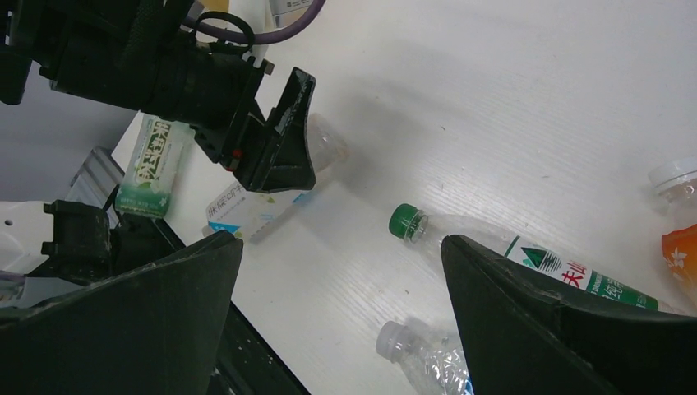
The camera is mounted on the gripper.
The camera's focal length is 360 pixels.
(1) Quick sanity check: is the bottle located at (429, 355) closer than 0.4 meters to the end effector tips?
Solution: yes
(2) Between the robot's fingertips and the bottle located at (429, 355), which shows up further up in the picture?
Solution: the robot's fingertips
